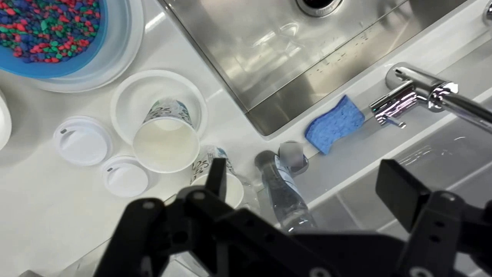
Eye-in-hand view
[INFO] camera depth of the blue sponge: 0.54 m
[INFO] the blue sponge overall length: 0.11 m
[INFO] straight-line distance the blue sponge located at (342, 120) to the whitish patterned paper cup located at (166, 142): 0.33 m
